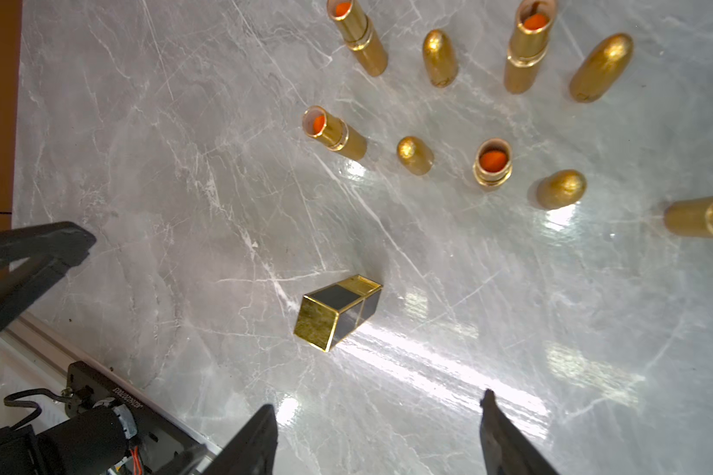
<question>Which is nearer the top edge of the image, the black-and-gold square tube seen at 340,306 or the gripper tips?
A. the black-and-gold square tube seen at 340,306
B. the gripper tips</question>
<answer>A.</answer>
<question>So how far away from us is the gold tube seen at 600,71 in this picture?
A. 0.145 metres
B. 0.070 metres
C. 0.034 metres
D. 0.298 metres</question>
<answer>A.</answer>
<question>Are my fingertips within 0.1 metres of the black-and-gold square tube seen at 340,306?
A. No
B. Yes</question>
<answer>B.</answer>
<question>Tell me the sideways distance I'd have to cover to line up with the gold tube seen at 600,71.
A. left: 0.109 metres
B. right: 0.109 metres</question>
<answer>B.</answer>
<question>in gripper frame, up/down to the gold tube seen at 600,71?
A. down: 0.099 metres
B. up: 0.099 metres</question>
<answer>B.</answer>
